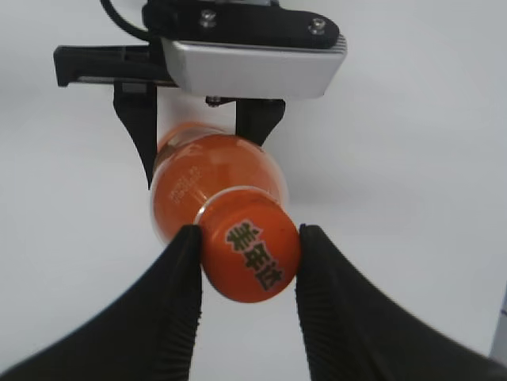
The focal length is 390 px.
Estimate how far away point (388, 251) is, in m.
0.39
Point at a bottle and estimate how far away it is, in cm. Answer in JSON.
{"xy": [217, 182], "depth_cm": 14.2}
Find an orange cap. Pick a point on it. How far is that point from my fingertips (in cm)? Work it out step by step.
Where the fingertips would meet: pixel (251, 257), depth ≈ 12.1 cm
Orange cap: pixel (250, 254), depth ≈ 11.0 cm
Forward = object depth - fingertip depth = 11.0 - 12.1 = -1.1 cm
Right of the fingertips ≈ 0.0 cm
Down from the fingertips ≈ -0.3 cm
Total distance = √(forward² + right² + down²) = √((-1.1)² + 0.0² + (-0.3)²) = 1.1 cm
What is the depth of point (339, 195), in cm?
37.2
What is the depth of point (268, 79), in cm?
15.9
